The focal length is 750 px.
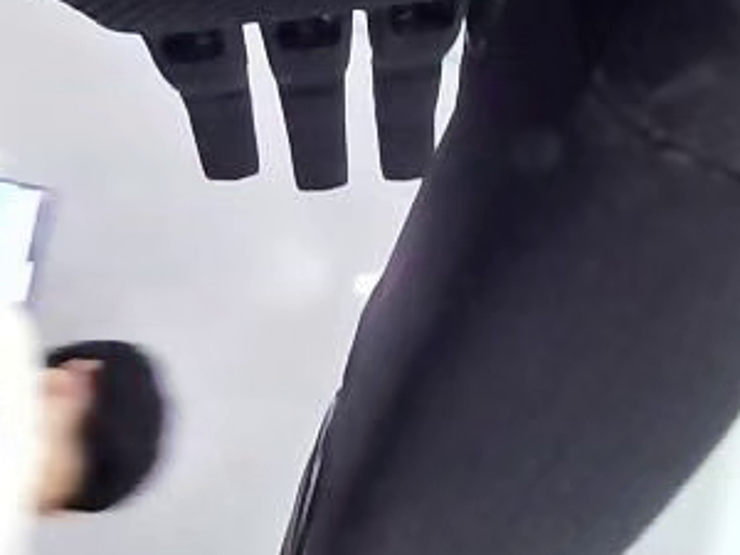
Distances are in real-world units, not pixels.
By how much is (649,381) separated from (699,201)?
1.7 centimetres

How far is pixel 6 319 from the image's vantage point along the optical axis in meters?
0.709

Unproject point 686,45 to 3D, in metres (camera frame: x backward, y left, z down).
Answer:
(-0.051, -0.022, -0.016)

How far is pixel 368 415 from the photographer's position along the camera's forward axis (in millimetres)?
77

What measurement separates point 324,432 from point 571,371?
0.112 feet

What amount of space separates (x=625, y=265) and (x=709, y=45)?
0.017m

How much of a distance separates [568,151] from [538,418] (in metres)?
0.025

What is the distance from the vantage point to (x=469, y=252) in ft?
0.208

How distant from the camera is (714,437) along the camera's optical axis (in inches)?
2.77

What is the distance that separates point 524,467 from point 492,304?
0.060 ft

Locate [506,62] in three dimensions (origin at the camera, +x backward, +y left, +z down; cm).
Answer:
(-6.0, -1.1, -1.7)

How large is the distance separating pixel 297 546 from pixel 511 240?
0.050 m

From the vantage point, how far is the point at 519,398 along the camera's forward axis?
0.068m

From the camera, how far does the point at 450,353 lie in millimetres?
68

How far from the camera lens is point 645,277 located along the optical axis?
59 millimetres

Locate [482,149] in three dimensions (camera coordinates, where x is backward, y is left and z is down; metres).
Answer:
(-0.062, -0.009, -0.011)

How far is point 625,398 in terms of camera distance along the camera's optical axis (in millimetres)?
66

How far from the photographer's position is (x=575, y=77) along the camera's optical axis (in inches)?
2.15
